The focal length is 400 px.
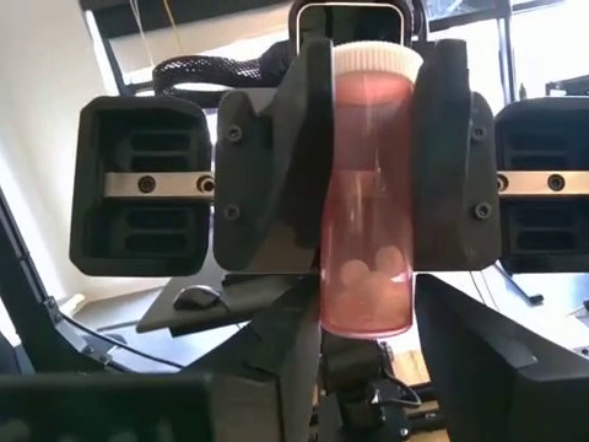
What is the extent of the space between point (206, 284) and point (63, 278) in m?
3.199

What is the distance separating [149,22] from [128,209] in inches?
148.41

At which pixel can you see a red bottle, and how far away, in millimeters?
(365,195), 100 millimeters

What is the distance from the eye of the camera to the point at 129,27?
11.013 ft

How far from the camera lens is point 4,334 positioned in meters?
1.315

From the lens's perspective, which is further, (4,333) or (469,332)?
(4,333)

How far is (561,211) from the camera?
0.414ft

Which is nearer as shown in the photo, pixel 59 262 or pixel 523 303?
pixel 523 303

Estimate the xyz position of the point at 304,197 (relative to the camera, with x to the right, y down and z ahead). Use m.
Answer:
(0.003, -0.006, 0.101)

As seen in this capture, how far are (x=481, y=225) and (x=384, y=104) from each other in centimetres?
4.5

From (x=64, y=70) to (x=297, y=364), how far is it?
3.812 m

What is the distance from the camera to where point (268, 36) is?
134.89 inches

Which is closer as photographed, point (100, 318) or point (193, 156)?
point (193, 156)

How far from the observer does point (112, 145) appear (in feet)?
0.449

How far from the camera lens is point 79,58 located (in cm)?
321.7

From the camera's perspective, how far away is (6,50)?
3.201m

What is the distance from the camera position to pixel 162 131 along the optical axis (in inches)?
5.37

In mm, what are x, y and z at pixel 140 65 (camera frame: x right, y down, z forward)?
(-1270, -1292, 3448)
